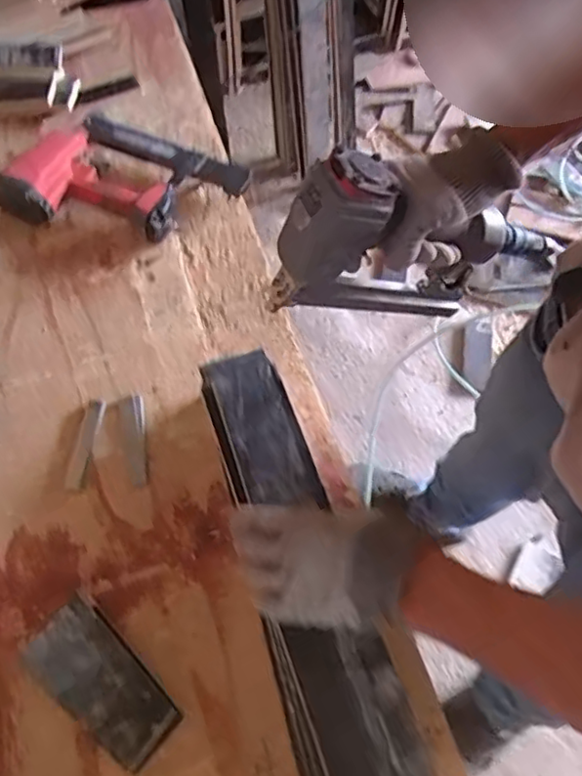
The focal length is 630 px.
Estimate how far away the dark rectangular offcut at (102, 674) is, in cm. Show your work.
Edges: (46, 623), (164, 741)
Physical span ≈ 16.4 cm
Apparent span = √((164 − 46)² + (741 − 623)²) = 167 px
Distance from the camera = focal length × physical span / apparent span = 630 × 16.4 / 167 = 61.9 cm
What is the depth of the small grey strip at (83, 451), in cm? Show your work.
Edges: (97, 400), (71, 491)
Physical span ≈ 11.5 cm
Apparent span = √((97 − 71)² + (491 − 400)²) = 95 px
Distance from the camera = focal length × physical span / apparent span = 630 × 11.5 / 95 = 76.3 cm
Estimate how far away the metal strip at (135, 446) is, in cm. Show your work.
Edges: (132, 395), (137, 486)
Physical span ≈ 11.1 cm
Apparent span = √((137 − 132)² + (486 − 395)²) = 91 px
Distance from the camera = focal length × physical span / apparent span = 630 × 11.1 / 91 = 76.8 cm
